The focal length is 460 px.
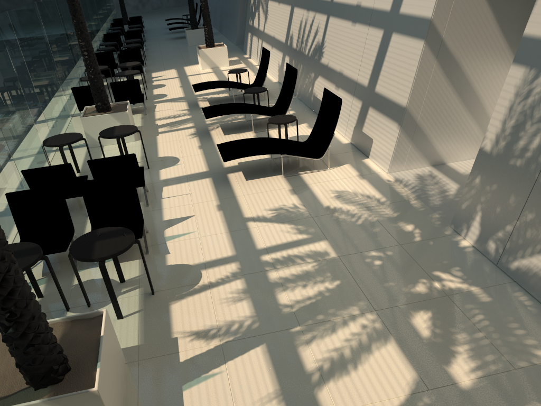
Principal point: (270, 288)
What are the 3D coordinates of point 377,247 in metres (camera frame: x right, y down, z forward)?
(1.36, -0.53, 5.86)

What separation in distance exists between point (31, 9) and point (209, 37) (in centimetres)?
873

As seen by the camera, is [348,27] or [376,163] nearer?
[376,163]

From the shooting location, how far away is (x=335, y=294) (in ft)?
16.8

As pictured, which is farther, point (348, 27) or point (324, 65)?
point (324, 65)

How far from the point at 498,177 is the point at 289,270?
2616 mm

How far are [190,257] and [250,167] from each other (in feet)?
10.2

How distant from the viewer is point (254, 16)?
16.7 metres

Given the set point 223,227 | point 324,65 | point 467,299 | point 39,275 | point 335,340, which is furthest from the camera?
point 324,65

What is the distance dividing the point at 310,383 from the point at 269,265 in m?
2.01

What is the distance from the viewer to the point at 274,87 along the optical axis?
525 inches

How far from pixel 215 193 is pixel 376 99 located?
329 cm

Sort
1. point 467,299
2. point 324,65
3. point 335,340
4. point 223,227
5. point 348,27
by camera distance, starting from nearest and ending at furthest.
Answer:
point 335,340 → point 467,299 → point 223,227 → point 348,27 → point 324,65

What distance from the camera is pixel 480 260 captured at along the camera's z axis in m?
5.44

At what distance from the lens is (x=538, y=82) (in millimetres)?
4722

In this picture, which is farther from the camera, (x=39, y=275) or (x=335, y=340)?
(x=39, y=275)

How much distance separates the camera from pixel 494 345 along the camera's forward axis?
4.30 metres

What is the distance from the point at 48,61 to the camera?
9.20 meters

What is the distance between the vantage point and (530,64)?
4811 millimetres

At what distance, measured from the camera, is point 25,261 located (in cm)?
471

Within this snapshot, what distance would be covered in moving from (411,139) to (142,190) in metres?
4.58

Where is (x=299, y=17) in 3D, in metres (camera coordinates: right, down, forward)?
(0.76, -7.03, 11.93)

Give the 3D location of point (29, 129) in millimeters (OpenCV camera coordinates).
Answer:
(-3794, -2508, 7246)
